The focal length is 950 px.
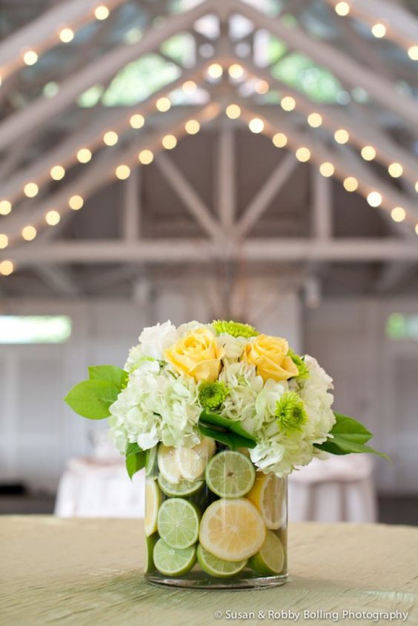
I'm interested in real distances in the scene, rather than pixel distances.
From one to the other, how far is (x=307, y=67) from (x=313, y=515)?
7.78 m

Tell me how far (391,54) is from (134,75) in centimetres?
307

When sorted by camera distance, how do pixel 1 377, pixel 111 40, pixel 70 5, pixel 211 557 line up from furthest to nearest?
1. pixel 1 377
2. pixel 111 40
3. pixel 70 5
4. pixel 211 557

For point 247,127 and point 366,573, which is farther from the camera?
point 247,127

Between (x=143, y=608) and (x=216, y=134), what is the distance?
10.5 m

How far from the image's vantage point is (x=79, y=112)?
35.8ft

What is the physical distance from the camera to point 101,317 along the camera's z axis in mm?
13102

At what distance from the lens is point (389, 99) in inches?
248

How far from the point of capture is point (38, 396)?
12.9m

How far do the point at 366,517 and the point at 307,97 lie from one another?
4.33m

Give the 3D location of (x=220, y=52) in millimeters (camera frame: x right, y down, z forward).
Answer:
(93, -2117, 7660)

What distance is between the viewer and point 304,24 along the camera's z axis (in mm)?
9914

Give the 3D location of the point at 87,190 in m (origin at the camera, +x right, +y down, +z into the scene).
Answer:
(-1.09, -1.10, 8.51)

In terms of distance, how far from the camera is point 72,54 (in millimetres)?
10250

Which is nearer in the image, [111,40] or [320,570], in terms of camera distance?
[320,570]

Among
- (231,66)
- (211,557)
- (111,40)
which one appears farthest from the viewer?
(111,40)

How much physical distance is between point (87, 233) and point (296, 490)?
846cm

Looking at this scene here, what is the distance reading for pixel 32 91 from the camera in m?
9.11

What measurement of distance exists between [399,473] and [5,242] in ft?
22.0

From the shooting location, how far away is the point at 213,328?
1353mm

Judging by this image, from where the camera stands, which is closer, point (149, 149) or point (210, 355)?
point (210, 355)

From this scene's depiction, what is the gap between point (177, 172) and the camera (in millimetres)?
10617

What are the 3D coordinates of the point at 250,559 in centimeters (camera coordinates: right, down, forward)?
(5, 33, 125)
